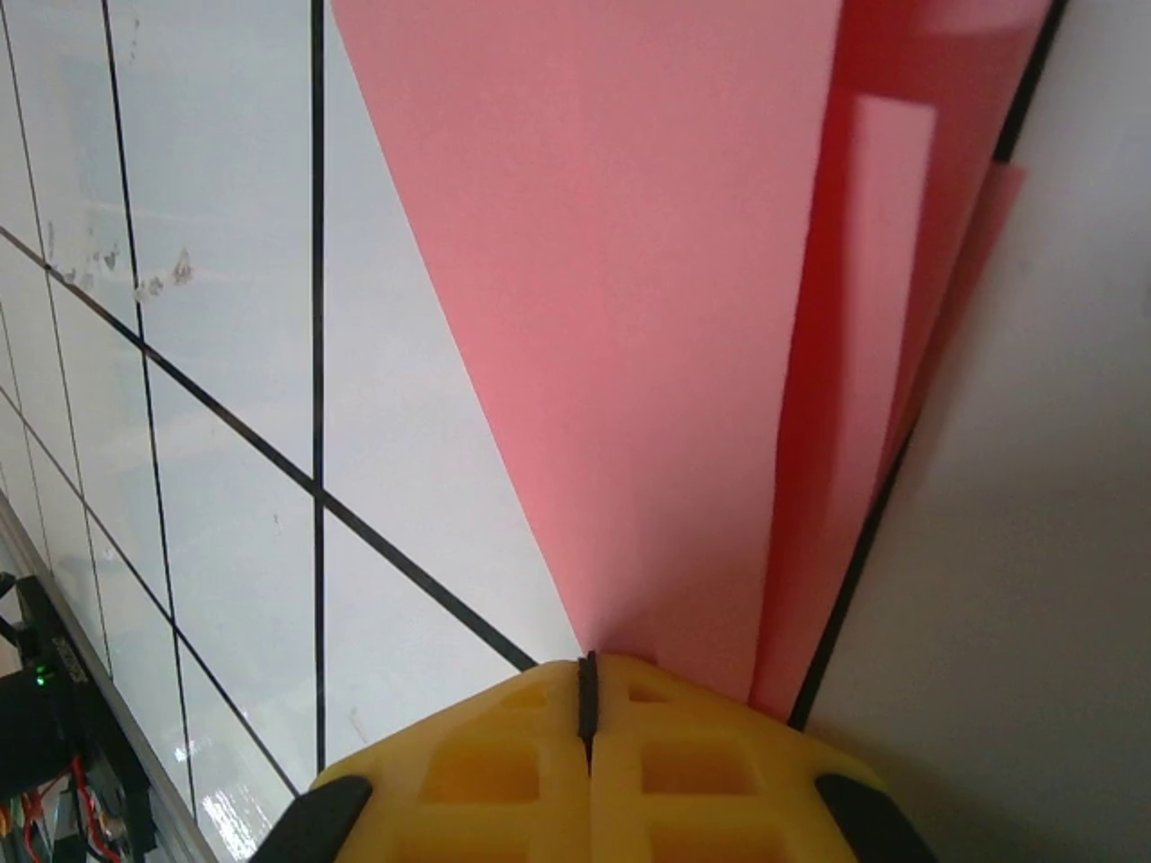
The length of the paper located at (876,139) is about 2 inches.
